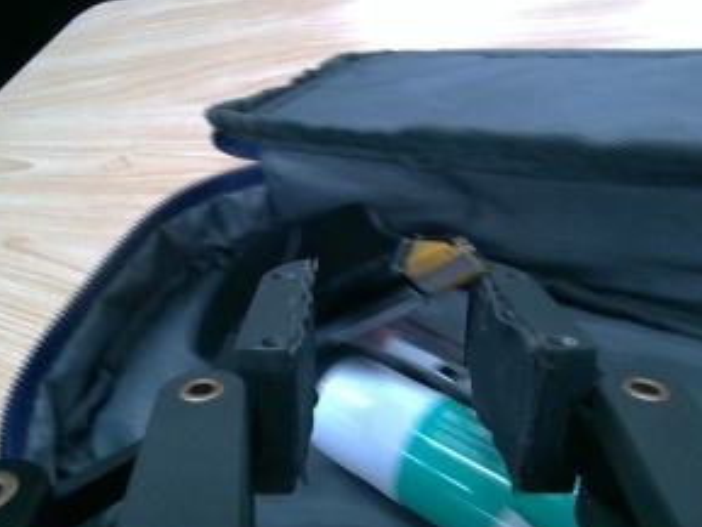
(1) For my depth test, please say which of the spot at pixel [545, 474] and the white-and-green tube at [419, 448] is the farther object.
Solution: The white-and-green tube at [419, 448].
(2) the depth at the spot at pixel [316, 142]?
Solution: About 6.2 inches.
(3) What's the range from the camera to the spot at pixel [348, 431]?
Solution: About 4.7 inches.
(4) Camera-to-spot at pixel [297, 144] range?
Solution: About 6.4 inches.
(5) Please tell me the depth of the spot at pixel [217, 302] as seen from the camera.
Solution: About 6.9 inches.
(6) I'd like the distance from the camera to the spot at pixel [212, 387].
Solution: About 2.7 inches.
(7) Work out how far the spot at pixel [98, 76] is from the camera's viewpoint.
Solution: About 14.2 inches.
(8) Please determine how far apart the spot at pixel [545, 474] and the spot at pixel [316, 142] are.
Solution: About 4.5 inches.
